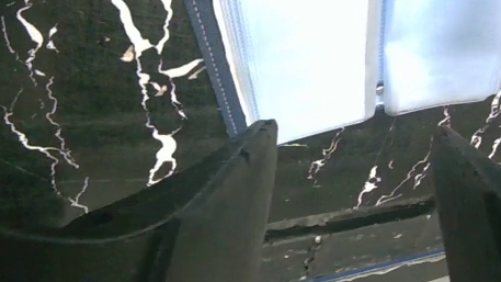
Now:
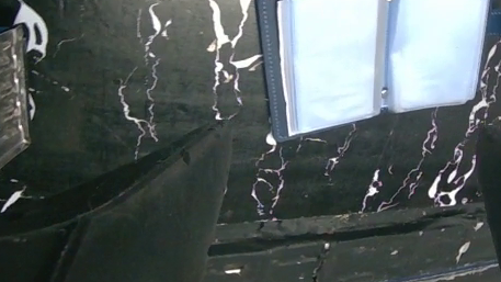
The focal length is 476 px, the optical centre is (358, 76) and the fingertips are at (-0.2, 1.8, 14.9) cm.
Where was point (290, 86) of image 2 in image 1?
[248, 95]
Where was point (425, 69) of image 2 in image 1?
[434, 63]
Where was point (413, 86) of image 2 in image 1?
[417, 83]
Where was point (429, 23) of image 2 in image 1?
[440, 6]
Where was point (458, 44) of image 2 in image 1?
[481, 30]
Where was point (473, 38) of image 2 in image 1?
out of view
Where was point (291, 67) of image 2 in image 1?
[245, 73]
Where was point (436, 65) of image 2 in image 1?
[449, 57]
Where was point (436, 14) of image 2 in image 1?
out of view
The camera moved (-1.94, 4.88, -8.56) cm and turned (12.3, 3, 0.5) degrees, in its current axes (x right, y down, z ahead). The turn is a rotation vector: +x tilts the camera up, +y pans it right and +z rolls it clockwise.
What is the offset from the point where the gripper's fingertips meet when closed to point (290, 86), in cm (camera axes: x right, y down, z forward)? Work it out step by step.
In image 1: (248, 95)
Lens distortion: small
With the camera's turn undone = (248, 95) rotated by (-12.3, -3, -0.5) degrees = (218, 202)
Parallax in y = 202 - 86 = 116 px
Pixels from centre = 202 - 76 = 126 px
Depth = (focal length * move down - pixels from centre * move ahead) / parallax = (476 * 4.88 - 126 * (-8.56)) / 116 = (2322.88 - (-1078.56)) / 116 = 3401.44 / 116 = 29.3 cm
Right of the camera = (x - centre x) * depth / focal length = (290 - 358) * 29.3 / 476 = -4.2 cm
Down from the camera = (y - centre y) * depth / focal length = (86 - 76) * 29.3 / 476 = 0.6 cm
From the fingertips = (right, down, depth) - fingertips = (-4.2, 0.6, 29.3) - (-0.2, 1.8, 14.9) = (-4.0, -1.2, 14.4) cm
Between the fingers? no
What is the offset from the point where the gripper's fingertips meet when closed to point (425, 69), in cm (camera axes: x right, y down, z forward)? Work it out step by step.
In image 1: (434, 63)
Lens distortion: small
With the camera's turn undone = (434, 63) rotated by (-12.3, -3, -0.5) degrees = (410, 165)
Parallax in y = 165 - 69 = 96 px
Pixels from centre = 165 - 76 = 89 px
Depth = (focal length * move down - pixels from centre * move ahead) / parallax = (476 * 4.88 - 89 * (-8.56)) / 96 = (2322.88 - (-761.84)) / 96 = 3084.72 / 96 = 32.1 cm
Right of the camera = (x - centre x) * depth / focal length = (425 - 358) * 32.1 / 476 = 4.5 cm
Down from the camera = (y - centre y) * depth / focal length = (69 - 76) * 32.1 / 476 = -0.5 cm
From the fingertips = (right, down, depth) - fingertips = (4.5, -0.5, 32.1) - (-0.2, 1.8, 14.9) = (4.7, -2.3, 17.2) cm
Between the fingers? no
